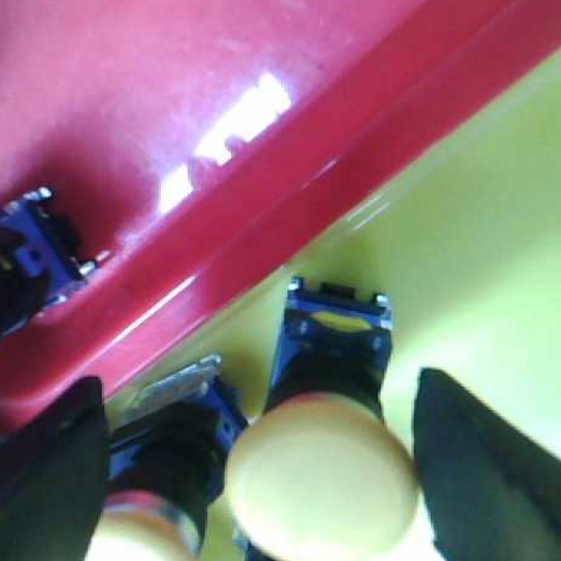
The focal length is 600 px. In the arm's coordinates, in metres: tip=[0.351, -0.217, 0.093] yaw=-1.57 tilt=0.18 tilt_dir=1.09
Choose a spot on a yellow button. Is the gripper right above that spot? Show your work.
Yellow button: pixel (323, 484)
Spot straight below the gripper: (274, 416)
Error right in the image ≈ 0.010 m
Error up in the image ≈ -0.013 m
Image right, in the arm's axes = (cos(yaw), sin(yaw)) = (cos(-1.57), sin(-1.57)) = (0.001, -1.000)
Image up, in the arm's axes = (-sin(yaw), cos(yaw)) = (1.000, 0.001)
Move = error right * image right + error up * image up = 0.010 * (0.001, -1.000) + (-0.013) * (1.000, 0.001) = (-0.013, -0.010) m
Target = tip + move = (0.351, -0.217) + (-0.013, -0.010) = (0.338, -0.227) m
Distance to move = sqrt((-0.013)^2 + (-0.010)^2) = 0.016 m
Lined up (within 0.02 m)? 0.016 < 0.02, so yes
